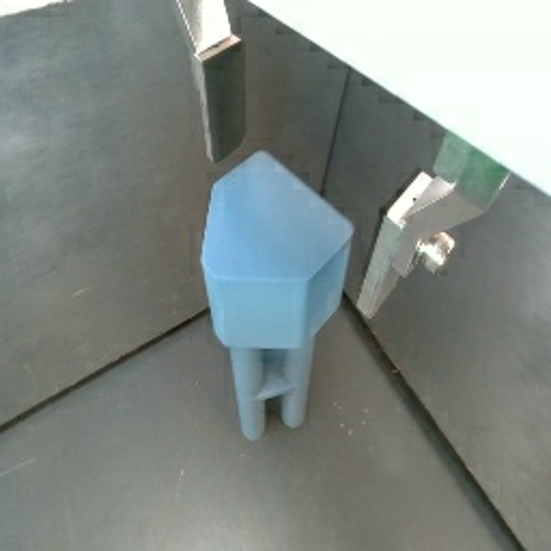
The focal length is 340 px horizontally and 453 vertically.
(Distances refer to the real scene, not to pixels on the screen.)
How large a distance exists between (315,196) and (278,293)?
0.042 metres

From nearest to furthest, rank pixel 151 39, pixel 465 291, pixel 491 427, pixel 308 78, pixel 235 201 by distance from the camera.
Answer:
pixel 235 201
pixel 491 427
pixel 465 291
pixel 151 39
pixel 308 78

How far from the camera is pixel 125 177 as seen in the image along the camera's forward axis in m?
0.271

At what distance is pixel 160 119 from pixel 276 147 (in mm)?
106

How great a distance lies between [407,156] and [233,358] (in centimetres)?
19.6

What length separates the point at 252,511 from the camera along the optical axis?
0.755ft

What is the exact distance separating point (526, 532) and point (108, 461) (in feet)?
0.921

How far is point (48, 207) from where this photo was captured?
9.96 inches

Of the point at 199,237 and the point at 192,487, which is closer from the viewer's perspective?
the point at 192,487

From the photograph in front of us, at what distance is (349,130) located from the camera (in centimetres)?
32.4

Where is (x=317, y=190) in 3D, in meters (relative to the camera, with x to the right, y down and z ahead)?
(0.049, -0.067, 0.342)

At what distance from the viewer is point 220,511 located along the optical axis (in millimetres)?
230

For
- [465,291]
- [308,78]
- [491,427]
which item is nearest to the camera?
[491,427]

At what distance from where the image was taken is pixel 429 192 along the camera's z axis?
102 mm

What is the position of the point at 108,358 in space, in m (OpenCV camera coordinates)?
(-0.132, 0.050, 0.276)

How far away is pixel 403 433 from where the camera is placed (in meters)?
0.254

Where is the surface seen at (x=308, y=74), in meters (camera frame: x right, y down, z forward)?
(0.037, -0.144, 0.315)

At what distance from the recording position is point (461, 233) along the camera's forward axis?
9.86 inches

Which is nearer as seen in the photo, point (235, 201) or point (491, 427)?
point (235, 201)

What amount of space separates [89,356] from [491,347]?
0.302 meters

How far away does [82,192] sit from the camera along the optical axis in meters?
0.260

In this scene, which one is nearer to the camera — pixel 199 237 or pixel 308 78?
pixel 199 237

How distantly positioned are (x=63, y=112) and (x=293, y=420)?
0.246 meters
